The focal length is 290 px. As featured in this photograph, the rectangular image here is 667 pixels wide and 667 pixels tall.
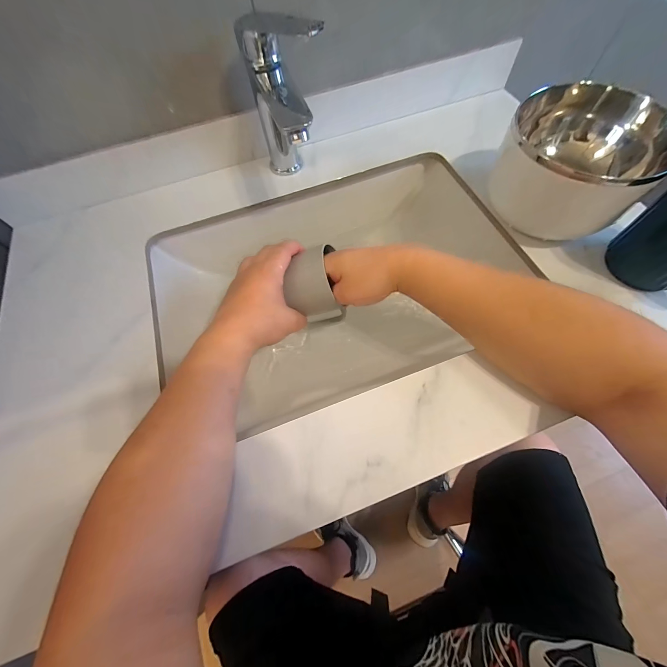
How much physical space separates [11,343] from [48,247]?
0.505 feet

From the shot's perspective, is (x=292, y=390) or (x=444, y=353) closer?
(x=444, y=353)

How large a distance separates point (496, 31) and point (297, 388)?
2488mm

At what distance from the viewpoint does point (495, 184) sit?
13.69 inches

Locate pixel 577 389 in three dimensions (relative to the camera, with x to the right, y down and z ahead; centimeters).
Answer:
(19.4, 4.4, 22.9)

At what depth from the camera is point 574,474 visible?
0.513 meters

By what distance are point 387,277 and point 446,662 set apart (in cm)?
36.7

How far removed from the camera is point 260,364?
422 millimetres

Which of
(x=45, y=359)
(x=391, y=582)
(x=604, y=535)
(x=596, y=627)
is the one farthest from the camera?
(x=391, y=582)

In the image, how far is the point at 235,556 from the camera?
236 mm

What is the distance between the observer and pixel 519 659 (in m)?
0.220

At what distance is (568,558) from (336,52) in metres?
2.535

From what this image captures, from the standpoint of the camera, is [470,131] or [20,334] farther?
[470,131]

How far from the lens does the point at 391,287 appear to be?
0.304 meters

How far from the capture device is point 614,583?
0.420 metres

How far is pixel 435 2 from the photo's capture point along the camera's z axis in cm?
179.2

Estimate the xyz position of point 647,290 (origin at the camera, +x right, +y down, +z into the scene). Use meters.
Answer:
(0.340, -0.047, 0.313)

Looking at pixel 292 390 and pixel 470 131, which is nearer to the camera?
pixel 292 390

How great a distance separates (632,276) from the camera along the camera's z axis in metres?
0.315

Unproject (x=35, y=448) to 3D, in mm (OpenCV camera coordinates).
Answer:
(-277, 107, 269)

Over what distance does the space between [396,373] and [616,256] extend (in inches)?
10.79

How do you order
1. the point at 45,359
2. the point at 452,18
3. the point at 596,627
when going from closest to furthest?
the point at 45,359 < the point at 596,627 < the point at 452,18

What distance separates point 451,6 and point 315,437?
2666mm
